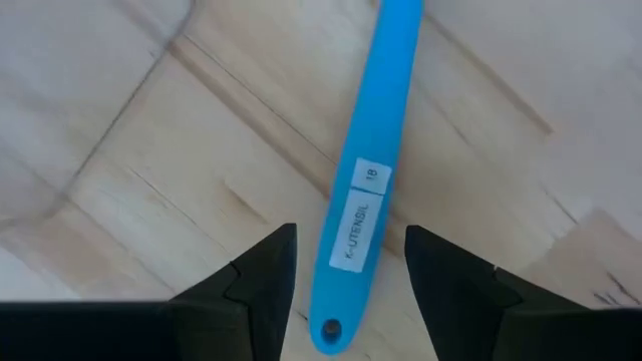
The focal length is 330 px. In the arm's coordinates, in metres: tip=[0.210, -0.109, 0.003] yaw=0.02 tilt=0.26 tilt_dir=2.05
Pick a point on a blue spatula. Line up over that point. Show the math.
Blue spatula: at (370, 150)
Where the gripper would land: (353, 231)
Offset right in the image ~ 0.006 m
Offset up in the image ~ 0.029 m
Image right, in the arm's axes = (cos(yaw), sin(yaw)) = (cos(0.02), sin(0.02)) = (1.000, 0.020)
Image up, in the arm's axes = (-sin(yaw), cos(yaw)) = (-0.020, 1.000)
Move = offset right * image right + offset up * image up = 0.006 * (1.000, 0.020) + 0.029 * (-0.020, 1.000) = (0.005, 0.029) m
Goal = tip + move = (0.210, -0.109) + (0.005, 0.029) = (0.215, -0.080) m
Distance to move = sqrt(0.005**2 + 0.029**2) = 0.029 m
Already lined up (within 0.02 m)? 0.029 >= 0.02, so no
